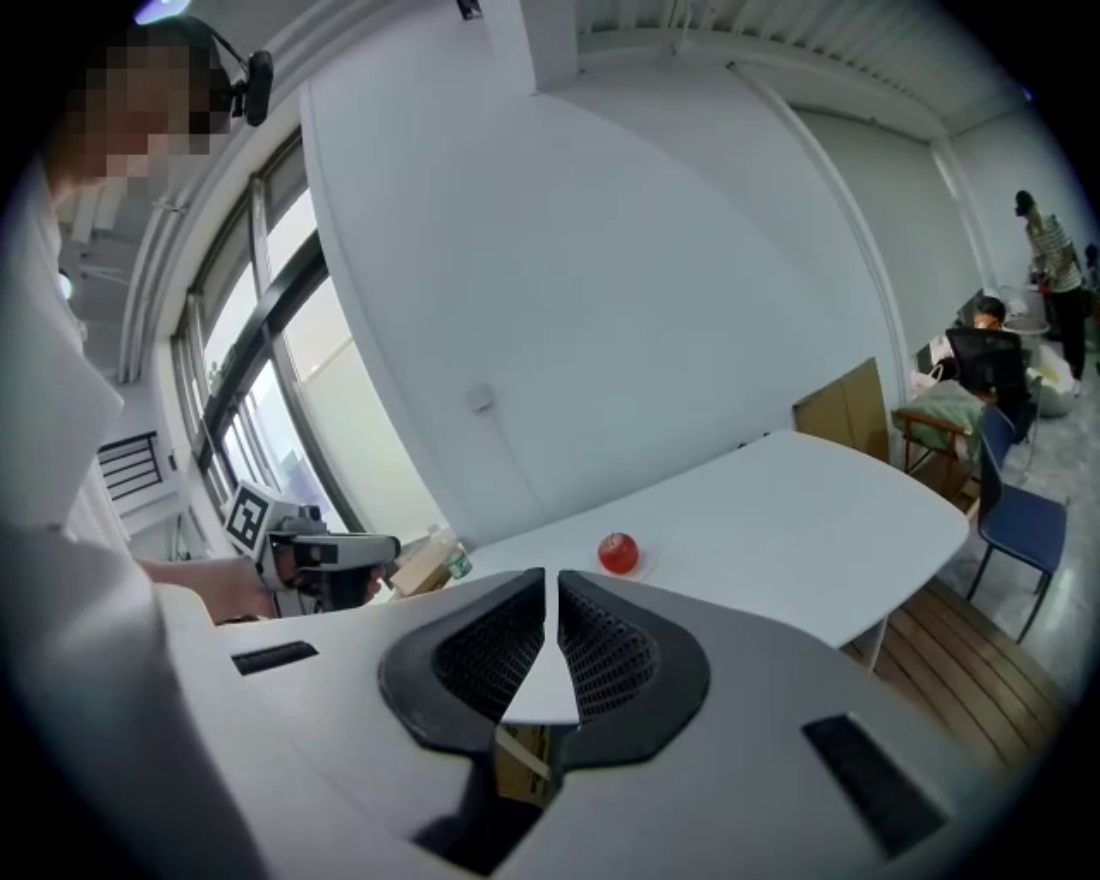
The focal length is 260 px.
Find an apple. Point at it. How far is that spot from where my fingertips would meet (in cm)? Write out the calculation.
Where the fingertips would meet: pixel (539, 562), depth ≈ 10.7 cm
Apple: pixel (617, 552), depth ≈ 45.5 cm
Ahead = object depth − fingertip depth = 45.5 − 10.7 = 34.8 cm
Right of the fingertips ≈ 12.3 cm
Down from the fingertips ≈ 15.6 cm
Straight-line distance = √(ahead² + right² + down²) = √(34.8² + 12.3² + 15.6²) = 40.1 cm
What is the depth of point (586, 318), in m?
0.784
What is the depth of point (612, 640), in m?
0.064
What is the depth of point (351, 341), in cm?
113.5
